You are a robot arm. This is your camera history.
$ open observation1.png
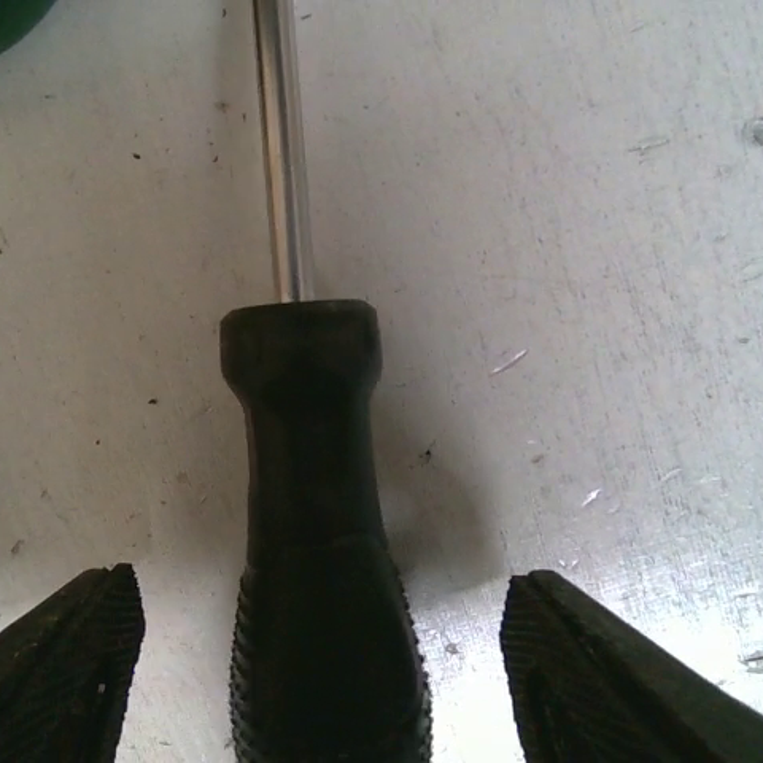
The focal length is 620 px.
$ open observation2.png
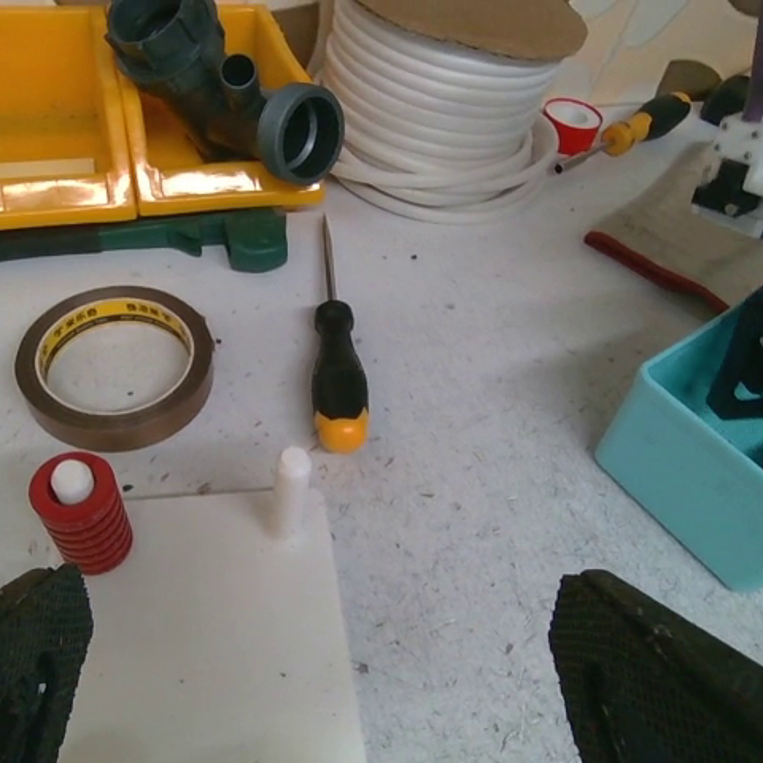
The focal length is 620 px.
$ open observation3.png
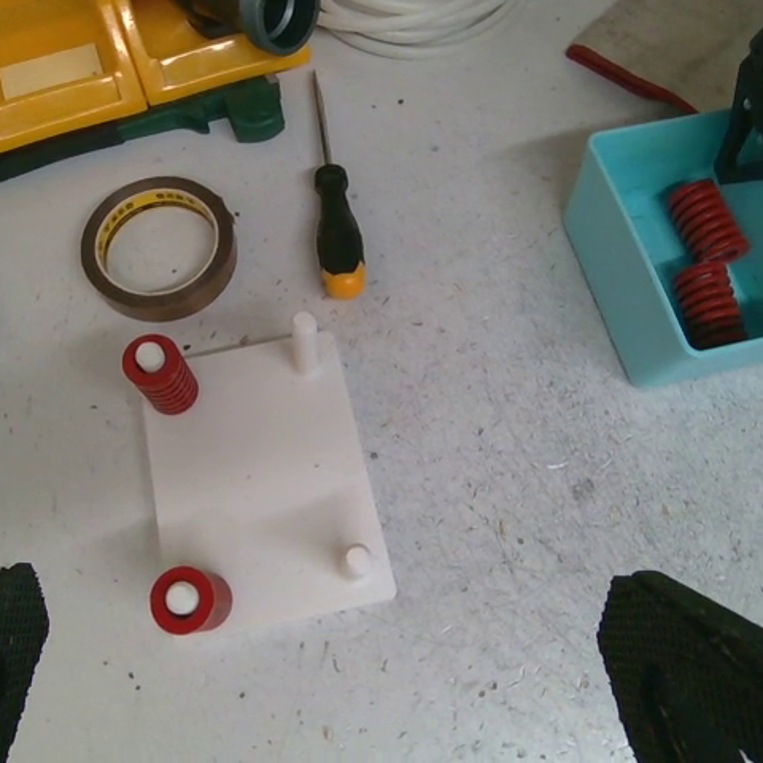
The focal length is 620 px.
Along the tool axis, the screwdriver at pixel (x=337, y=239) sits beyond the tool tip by 0.316 m.
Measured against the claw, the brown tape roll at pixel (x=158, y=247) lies left.
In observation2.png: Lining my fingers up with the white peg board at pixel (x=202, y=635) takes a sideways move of 0.050 m to the left.
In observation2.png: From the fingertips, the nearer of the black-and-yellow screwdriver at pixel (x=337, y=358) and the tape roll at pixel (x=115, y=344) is the black-and-yellow screwdriver.
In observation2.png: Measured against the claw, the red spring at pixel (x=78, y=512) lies left.
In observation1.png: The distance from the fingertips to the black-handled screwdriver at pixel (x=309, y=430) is 0.031 m.
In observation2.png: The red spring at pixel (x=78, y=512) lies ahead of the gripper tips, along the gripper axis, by 0.105 m.
